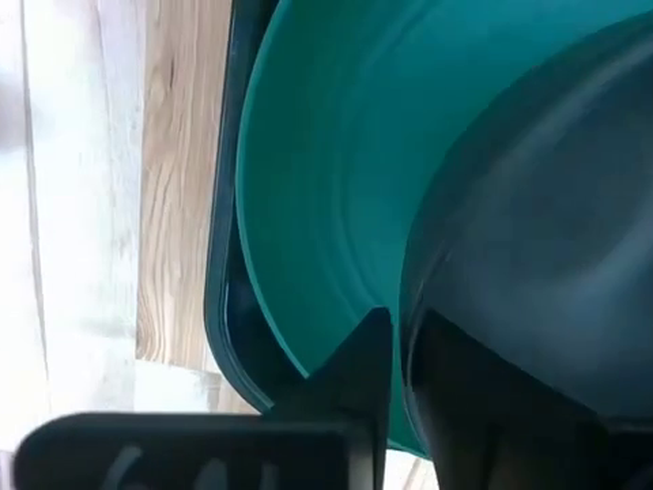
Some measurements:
**Question:** I need to know: is the spot at pixel x=268, y=268 nearer the camera than the spot at pixel x=293, y=55 is?
**Answer:** Nope.

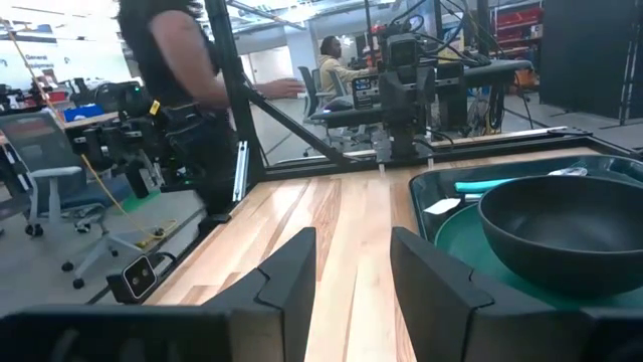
**Question:** I need to know: is the spot at pixel x=537, y=293 nearer the camera than the spot at pixel x=235, y=264 is?
**Answer:** Yep.

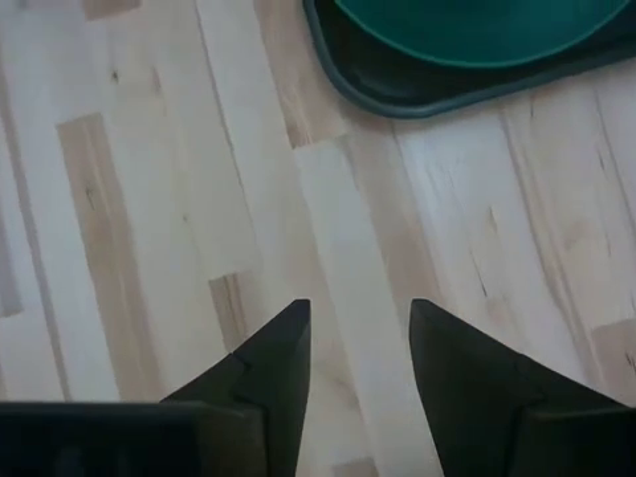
**Question:** I need to know: is the spot at pixel x=16, y=451 nearer the camera than the spot at pixel x=53, y=259 is?
**Answer:** Yep.

